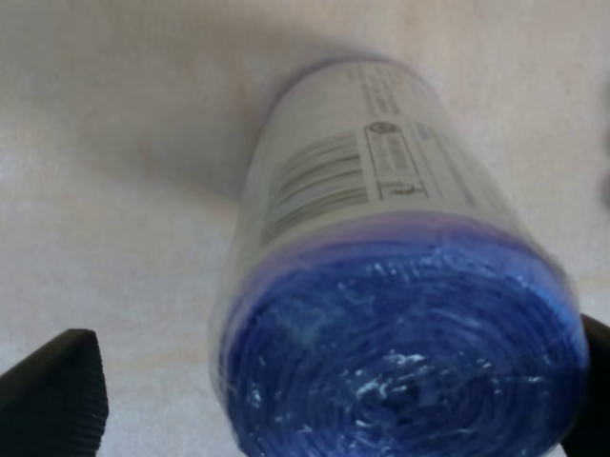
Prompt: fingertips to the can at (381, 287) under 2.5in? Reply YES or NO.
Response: YES

